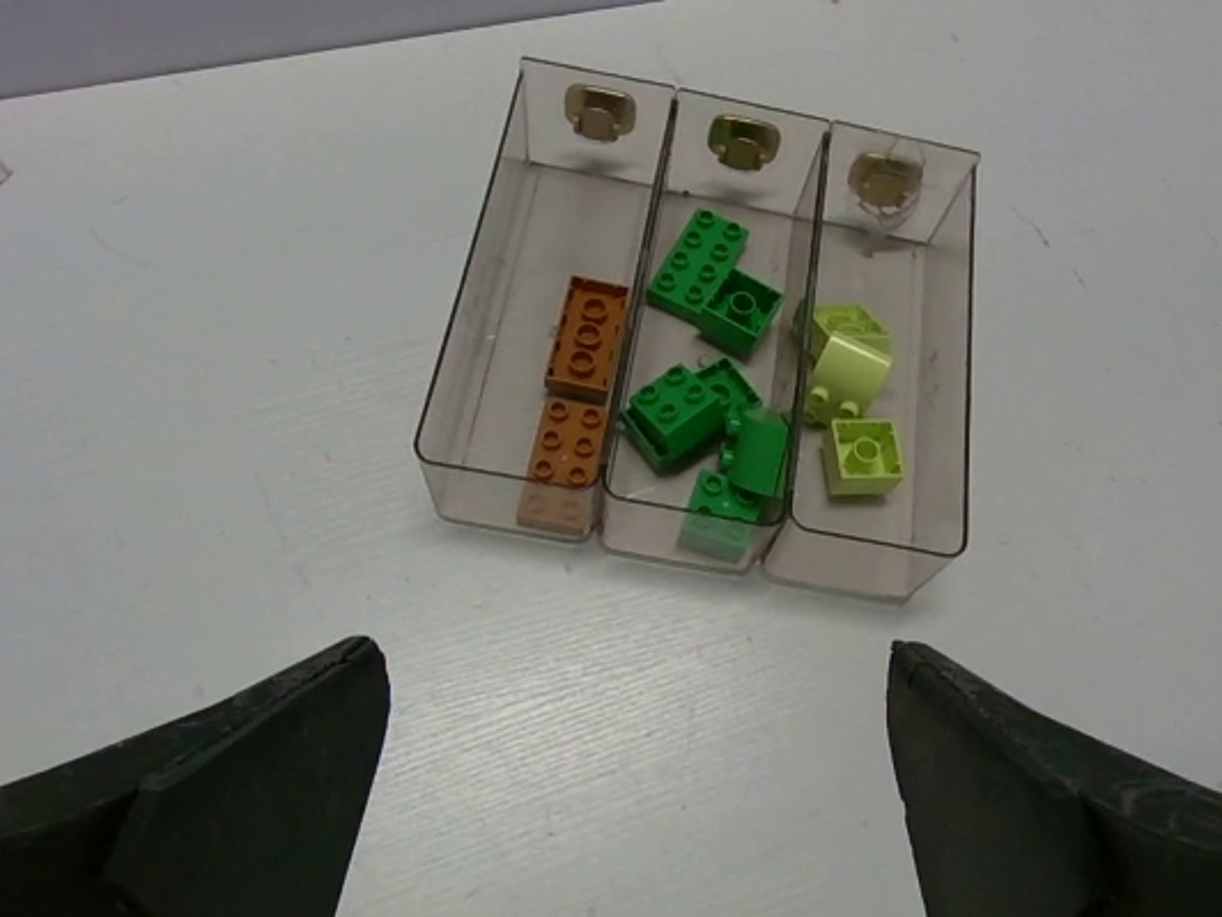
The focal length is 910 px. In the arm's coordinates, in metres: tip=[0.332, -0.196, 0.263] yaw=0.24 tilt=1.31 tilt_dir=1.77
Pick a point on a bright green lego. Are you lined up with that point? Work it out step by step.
Bright green lego: at (862, 458)
Spot straight below the gripper: (569, 841)
Gap right in the picture: about 0.131 m
Gap up in the picture: about 0.177 m
Picture right, in the arm's axes = (cos(yaw), sin(yaw)) = (cos(0.24), sin(0.24)) = (0.971, 0.238)
Picture up, in the arm's axes = (-sin(yaw), cos(yaw)) = (-0.238, 0.971)
Move = gap right * picture right + gap up * picture up = 0.131 * (0.971, 0.238) + 0.177 * (-0.238, 0.971) = (0.085, 0.203) m
Goal = tip + move = (0.332, -0.196) + (0.085, 0.203) = (0.417, 0.007) m
Distance to move = sqrt(0.085^2 + 0.203^2) = 0.220 m
Lined up (within 0.02 m)? 0.220 >= 0.02, so no
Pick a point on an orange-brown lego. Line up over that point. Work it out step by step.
Orange-brown lego: at (586, 338)
Spot straight below the gripper: (569, 841)
Gap right in the picture: about -0.004 m
Gap up in the picture: about 0.244 m
Picture right, in the arm's axes = (cos(yaw), sin(yaw)) = (cos(0.24), sin(0.24)) = (0.971, 0.238)
Picture up, in the arm's axes = (-sin(yaw), cos(yaw)) = (-0.238, 0.971)
Move = gap right * picture right + gap up * picture up = -0.004 * (0.971, 0.238) + 0.244 * (-0.238, 0.971) = (-0.062, 0.236) m
Goal = tip + move = (0.332, -0.196) + (-0.062, 0.236) = (0.270, 0.040) m
Distance to move = sqrt((-0.062)^2 + 0.236^2) = 0.244 m
Lined up before moving (within 0.02 m)? 0.244 >= 0.02, so no
